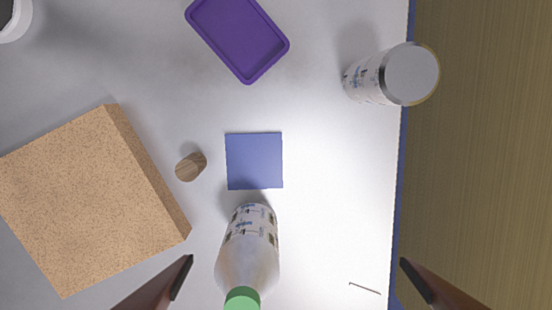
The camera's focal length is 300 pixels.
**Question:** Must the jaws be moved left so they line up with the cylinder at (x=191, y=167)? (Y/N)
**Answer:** Y

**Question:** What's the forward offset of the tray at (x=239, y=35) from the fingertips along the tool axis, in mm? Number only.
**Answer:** 257

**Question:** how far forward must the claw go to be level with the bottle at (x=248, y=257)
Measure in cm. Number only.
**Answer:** 12

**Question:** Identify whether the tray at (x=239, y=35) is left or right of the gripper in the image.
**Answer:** left

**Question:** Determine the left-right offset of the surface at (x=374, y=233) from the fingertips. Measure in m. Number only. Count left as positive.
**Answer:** -0.13

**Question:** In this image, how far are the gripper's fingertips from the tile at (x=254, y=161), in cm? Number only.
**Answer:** 25

